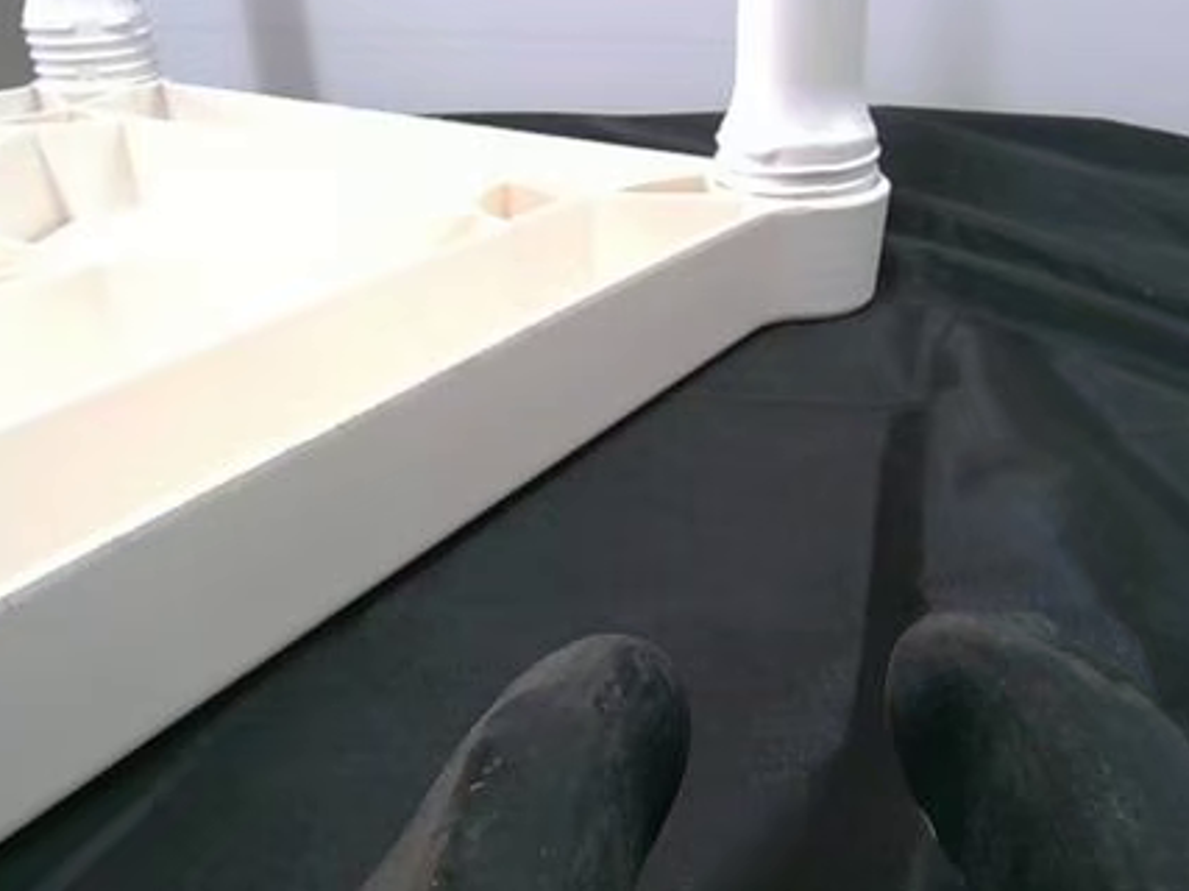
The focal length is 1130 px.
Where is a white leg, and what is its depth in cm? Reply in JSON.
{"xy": [84, 18], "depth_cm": 42.2}
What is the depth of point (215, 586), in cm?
17.3
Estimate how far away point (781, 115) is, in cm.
29.0
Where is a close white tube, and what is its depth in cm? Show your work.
Position in the image: (794, 140)
Opposite edges: (736, 51), (864, 51)
Span in the image = 864 - 736 = 128 px
Actual span ≈ 3.4 cm
Distance = focal length × actual span / span in the image = 1130 × 3.4 / 128 = 30.0 cm
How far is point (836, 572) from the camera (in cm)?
21.5
